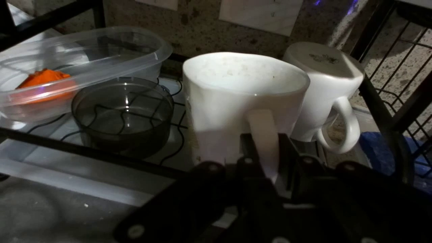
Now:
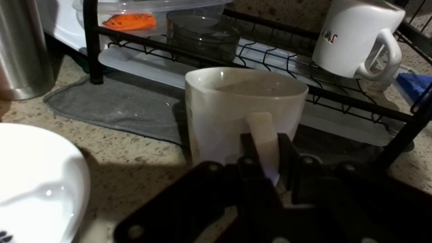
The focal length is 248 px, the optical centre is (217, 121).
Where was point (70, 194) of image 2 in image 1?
out of view
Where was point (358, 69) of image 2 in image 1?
[315, 134]
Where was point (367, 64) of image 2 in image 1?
[325, 129]
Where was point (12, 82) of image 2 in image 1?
out of view
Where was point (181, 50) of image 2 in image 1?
[90, 153]
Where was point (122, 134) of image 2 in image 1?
out of view
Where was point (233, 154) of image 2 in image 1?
moved
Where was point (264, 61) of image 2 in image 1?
hidden
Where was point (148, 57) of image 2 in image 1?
[57, 152]
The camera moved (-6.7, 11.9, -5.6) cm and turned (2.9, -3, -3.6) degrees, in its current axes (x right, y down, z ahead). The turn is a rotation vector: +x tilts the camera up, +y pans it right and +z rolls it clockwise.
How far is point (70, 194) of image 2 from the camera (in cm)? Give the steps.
Same point in image 1: out of view, so can't triangulate
Depth by eye ≈ 17.3 cm
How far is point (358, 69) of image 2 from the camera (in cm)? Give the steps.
Same point in image 1: (315, 134)
Lens distortion: small
Corrected for the turn = (315, 134) rotated by (-2.9, 3, 3.6) degrees = (329, 154)
Parallax in y = 154 - 69 = 85 px
Pixels from centre = 154 - 121 = 33 px
Depth = (focal length · move down - pixels from centre · move ahead) / parallax = (248 · 11.9 - 33 · (-5.6)) / 85 = (2951.2 - (-184.8)) / 85 = 3136 / 85 = 36.9 cm
